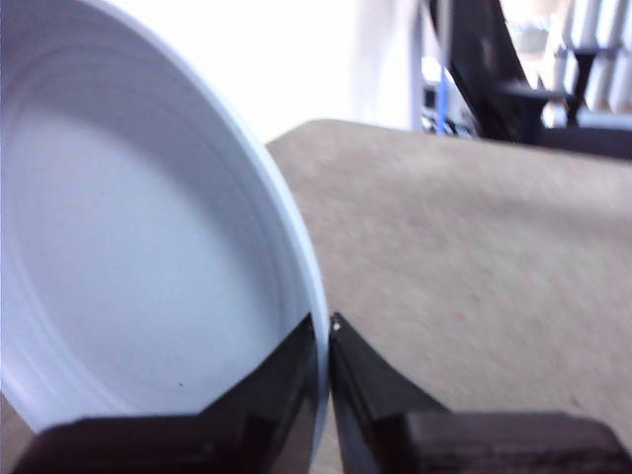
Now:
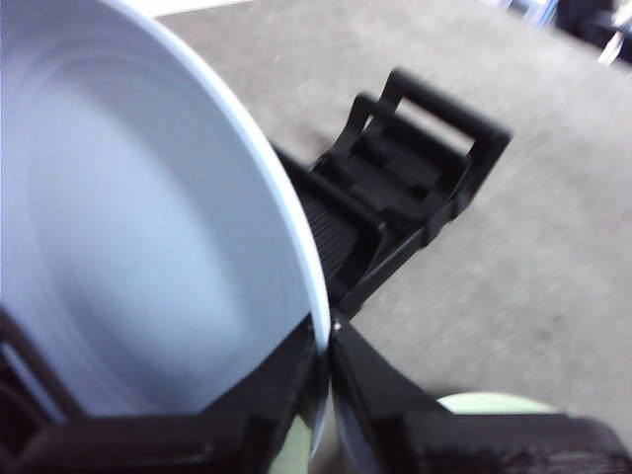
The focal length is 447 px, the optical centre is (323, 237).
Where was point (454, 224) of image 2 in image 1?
hidden
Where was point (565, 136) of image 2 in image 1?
[414, 244]
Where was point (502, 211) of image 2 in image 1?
hidden
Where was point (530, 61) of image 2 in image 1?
[391, 182]
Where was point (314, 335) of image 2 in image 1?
on the gripper
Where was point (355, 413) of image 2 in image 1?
on the gripper
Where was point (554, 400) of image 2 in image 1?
out of view
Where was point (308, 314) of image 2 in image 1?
on the gripper
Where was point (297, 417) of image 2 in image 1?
on the gripper
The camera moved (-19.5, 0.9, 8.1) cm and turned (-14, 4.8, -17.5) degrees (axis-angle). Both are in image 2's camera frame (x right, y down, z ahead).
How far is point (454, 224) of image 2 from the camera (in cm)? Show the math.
Same point in image 1: hidden, so can't triangulate
Depth ≈ 39.1 cm
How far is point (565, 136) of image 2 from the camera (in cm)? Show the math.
Same point in image 1: (414, 244)
Lens distortion: small
Corrected for the turn = (414, 244) rotated by (14, -4.8, 17.5) degrees = (388, 157)
Disparity in x = 388 − 565 = -177 px
Pixels from centre = 388 − 323 = 65 px
Depth = (focal length × move right − pixels from centre × move ahead) / disparity = (447 × (-19.5) − 65 × 8.1) / (-177) = (-8716.5 − 526.5) / (-177) = -9243 / (-177) = 52.2 cm
